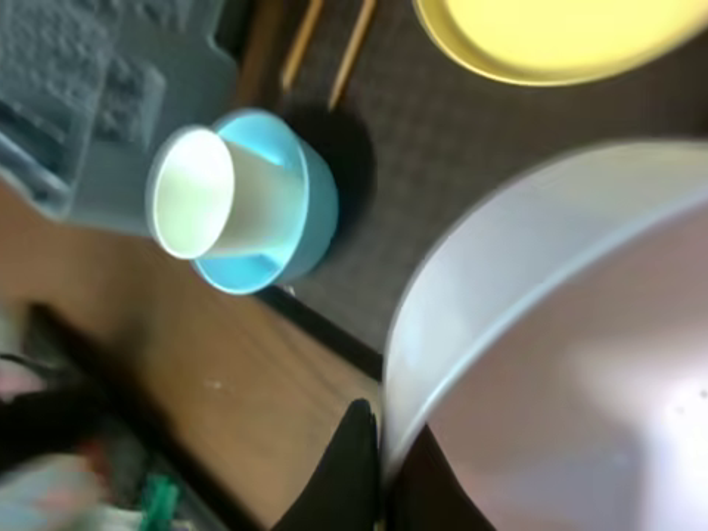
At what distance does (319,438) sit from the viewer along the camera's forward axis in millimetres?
328

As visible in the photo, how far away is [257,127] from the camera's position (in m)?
0.313

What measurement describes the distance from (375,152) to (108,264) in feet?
1.107

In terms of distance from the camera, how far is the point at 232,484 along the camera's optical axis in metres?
0.376

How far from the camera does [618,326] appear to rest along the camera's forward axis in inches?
4.94

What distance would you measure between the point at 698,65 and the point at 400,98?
0.159 meters

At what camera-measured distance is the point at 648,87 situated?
0.726 ft

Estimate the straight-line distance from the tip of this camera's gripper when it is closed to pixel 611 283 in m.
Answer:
0.075

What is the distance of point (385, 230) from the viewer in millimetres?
304

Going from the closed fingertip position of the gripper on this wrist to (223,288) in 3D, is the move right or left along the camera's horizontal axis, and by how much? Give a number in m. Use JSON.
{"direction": "left", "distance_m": 0.091}

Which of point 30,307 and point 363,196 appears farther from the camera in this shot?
point 30,307

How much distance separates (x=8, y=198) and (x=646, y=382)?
787 millimetres

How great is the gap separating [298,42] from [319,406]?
26.5 centimetres

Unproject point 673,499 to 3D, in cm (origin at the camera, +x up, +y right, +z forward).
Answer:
(-6.0, 8.2, 11.8)

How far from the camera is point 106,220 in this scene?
385 mm

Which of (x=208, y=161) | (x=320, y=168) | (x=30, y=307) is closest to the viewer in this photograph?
(x=208, y=161)

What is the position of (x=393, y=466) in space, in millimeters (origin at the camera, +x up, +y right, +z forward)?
(-29, 6, 68)

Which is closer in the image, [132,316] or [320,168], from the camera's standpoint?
[320,168]

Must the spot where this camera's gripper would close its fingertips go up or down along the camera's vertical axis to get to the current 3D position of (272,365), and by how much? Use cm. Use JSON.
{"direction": "down", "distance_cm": 4.0}

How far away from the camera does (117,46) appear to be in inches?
13.24

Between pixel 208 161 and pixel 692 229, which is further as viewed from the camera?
pixel 208 161

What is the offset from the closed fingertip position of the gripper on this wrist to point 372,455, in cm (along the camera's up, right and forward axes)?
(0.6, -0.1, -2.3)

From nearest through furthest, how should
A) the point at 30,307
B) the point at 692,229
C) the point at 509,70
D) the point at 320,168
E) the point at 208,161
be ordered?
1. the point at 692,229
2. the point at 509,70
3. the point at 208,161
4. the point at 320,168
5. the point at 30,307

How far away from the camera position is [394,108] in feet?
1.002

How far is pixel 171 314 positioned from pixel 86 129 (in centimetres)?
16.9

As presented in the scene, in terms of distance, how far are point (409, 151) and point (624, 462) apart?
21.6 centimetres

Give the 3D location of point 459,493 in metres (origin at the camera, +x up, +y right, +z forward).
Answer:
(-0.029, 0.013, 0.059)
